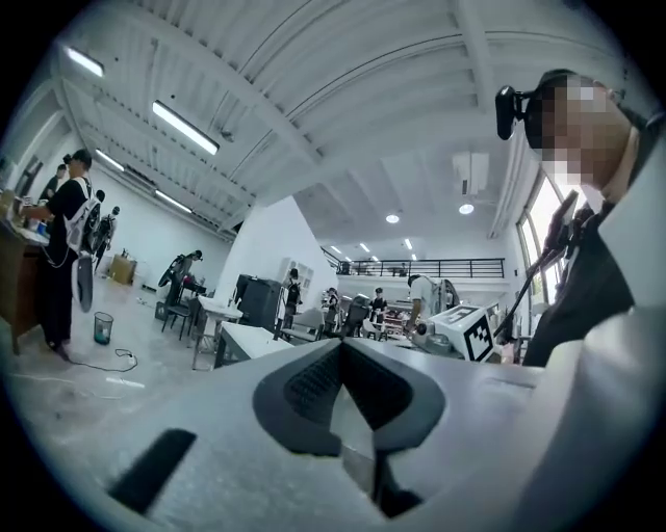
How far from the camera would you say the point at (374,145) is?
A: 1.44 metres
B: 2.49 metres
A
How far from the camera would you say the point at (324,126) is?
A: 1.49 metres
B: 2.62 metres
A
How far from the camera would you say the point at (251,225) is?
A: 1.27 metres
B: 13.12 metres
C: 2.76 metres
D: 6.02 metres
C
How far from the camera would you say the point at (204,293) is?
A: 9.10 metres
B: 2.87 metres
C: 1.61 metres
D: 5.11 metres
B
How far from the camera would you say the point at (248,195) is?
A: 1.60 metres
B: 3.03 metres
B
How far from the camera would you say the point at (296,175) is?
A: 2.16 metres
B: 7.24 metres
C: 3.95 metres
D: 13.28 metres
A
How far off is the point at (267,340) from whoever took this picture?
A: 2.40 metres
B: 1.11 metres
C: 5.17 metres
B
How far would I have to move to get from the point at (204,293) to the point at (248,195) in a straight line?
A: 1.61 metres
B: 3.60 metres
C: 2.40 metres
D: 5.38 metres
C
